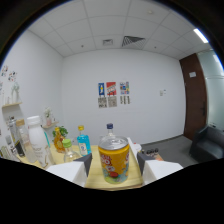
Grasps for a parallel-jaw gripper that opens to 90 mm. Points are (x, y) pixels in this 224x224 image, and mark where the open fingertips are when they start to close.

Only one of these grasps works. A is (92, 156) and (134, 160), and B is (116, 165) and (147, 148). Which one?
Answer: A

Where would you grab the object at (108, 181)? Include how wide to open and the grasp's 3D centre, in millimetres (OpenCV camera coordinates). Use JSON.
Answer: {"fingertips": [[95, 161], [129, 147]], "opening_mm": 71, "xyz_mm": [4, 73, 140]}

